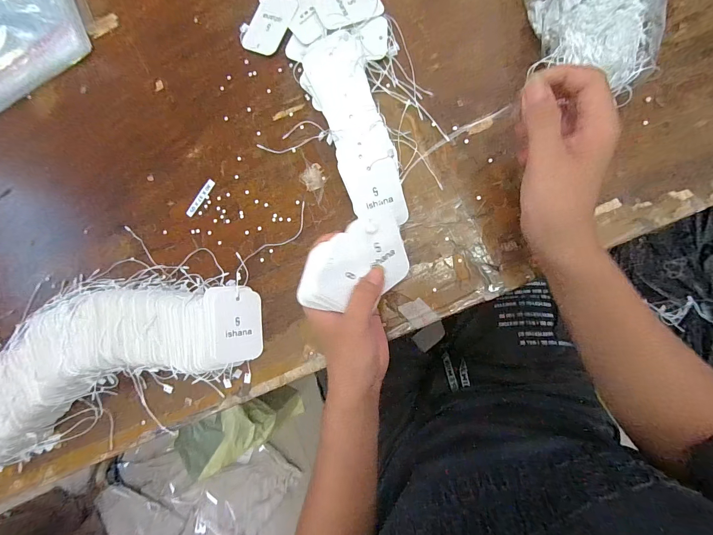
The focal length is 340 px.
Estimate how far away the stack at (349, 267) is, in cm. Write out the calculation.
Opposite edges: (296, 293), (404, 244)
True span ≈ 9.6 cm
Span in pixels = √((404 - 296)² + (293 - 244)²) = 119 px
Depth = focal length · true span / span in pixels = 340 · 9.6 / 119 = 27.4 cm
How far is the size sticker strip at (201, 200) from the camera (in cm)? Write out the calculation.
Opposite edges: (213, 180), (188, 216)
True span ≈ 5.0 cm
Span in pixels = √((213 - 188)² + (216 - 180)²) = 44 px
Depth = focal length · true span / span in pixels = 340 · 5.0 / 44 = 38.6 cm
